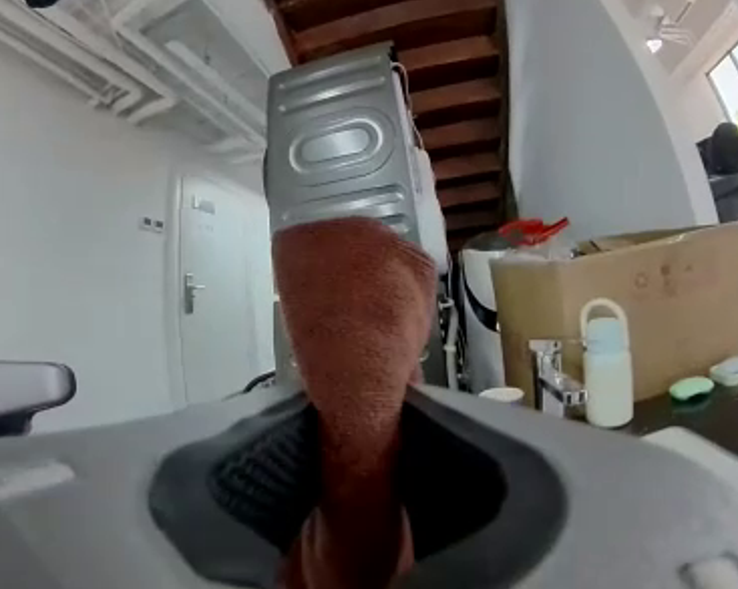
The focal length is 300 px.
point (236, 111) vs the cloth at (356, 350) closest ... the cloth at (356, 350)
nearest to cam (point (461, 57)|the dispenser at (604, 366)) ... the dispenser at (604, 366)
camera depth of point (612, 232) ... 1.076 meters
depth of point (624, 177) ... 0.899 meters
